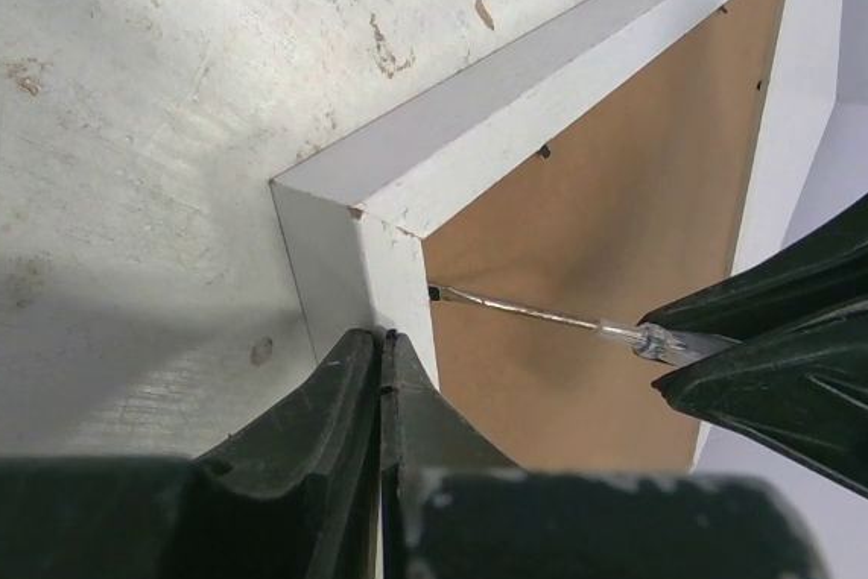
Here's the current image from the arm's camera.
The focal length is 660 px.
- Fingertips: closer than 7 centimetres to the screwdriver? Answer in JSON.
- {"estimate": false}
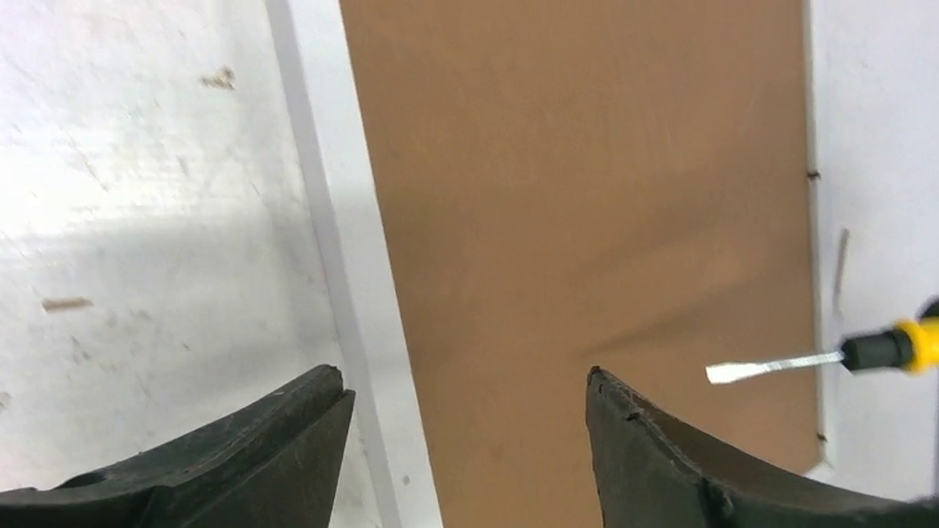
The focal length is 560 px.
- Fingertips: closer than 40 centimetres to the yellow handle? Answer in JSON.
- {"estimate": true}
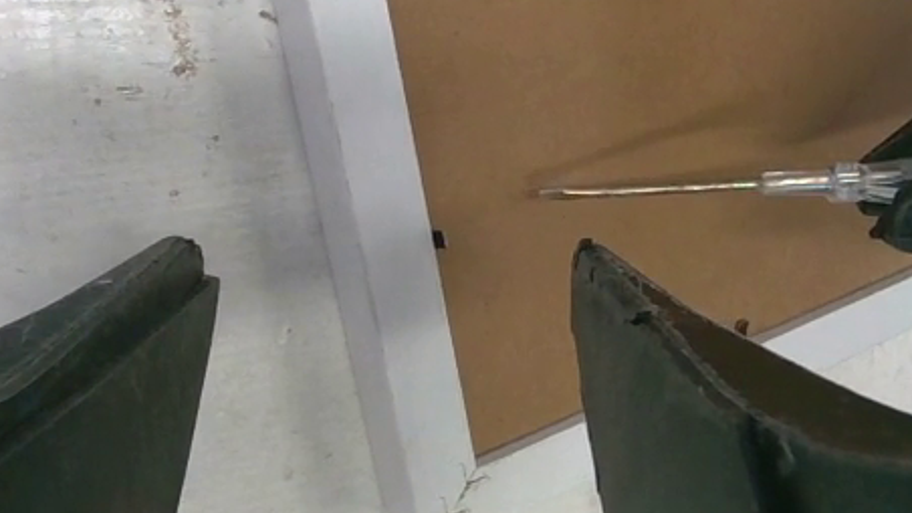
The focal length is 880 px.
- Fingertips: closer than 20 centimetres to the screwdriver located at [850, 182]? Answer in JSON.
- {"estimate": true}
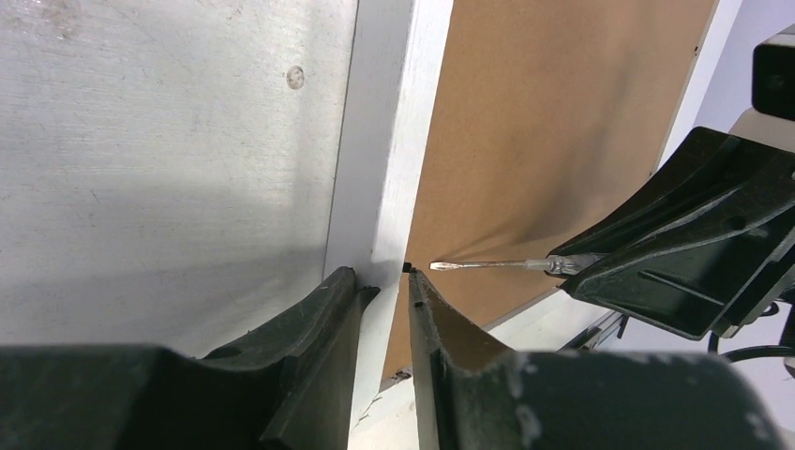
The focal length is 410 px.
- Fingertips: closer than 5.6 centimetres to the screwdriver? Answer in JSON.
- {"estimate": false}
